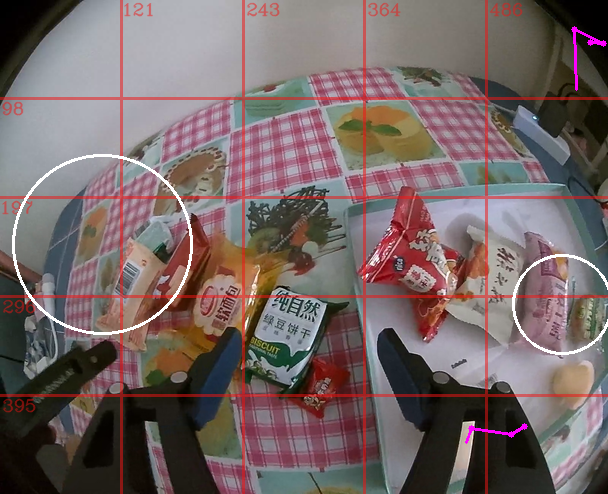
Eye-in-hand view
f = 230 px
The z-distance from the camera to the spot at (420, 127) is 22.2 centimeters.
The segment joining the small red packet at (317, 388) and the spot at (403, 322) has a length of 7.7 centimeters.
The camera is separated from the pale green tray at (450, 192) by 15.9 centimeters.
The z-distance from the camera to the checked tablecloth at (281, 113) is 25.8 centimeters.
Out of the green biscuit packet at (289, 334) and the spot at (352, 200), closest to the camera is the green biscuit packet at (289, 334).
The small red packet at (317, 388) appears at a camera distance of 14.3 centimeters.
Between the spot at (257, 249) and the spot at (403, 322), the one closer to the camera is the spot at (403, 322).
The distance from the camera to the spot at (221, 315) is 14.7 centimeters.
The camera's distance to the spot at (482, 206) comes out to 17.2 centimeters.
